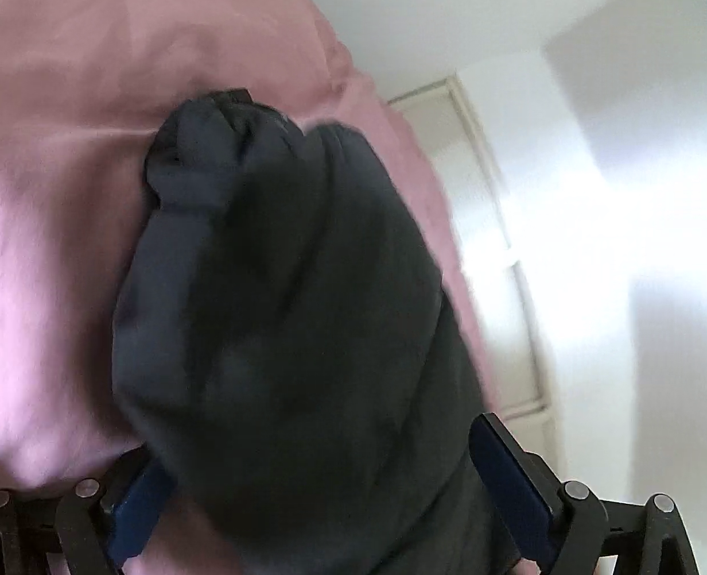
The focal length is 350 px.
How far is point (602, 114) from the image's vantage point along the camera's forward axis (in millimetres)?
1049

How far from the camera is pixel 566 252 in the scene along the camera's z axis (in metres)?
1.27

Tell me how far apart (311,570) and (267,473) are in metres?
0.04

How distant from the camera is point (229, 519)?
78 mm

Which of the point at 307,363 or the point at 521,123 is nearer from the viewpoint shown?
the point at 307,363

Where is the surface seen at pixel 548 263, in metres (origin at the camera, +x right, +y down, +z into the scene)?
(0.810, -0.113, 1.309)

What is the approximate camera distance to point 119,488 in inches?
2.24

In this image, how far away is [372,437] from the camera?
0.366 feet

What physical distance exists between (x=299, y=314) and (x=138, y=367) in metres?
0.05

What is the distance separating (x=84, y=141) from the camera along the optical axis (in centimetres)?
7.1

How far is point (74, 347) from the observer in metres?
0.06

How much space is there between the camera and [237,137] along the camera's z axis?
0.10 meters

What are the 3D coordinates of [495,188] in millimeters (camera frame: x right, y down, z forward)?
(579, -410, 1325)

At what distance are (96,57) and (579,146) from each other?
155.1 centimetres

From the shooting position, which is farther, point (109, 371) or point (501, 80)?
point (501, 80)

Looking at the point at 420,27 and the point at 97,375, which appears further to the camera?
the point at 420,27

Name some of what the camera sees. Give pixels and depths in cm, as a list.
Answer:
- sleeve [279, 298]: 9.7 cm

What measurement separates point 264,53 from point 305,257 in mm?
175
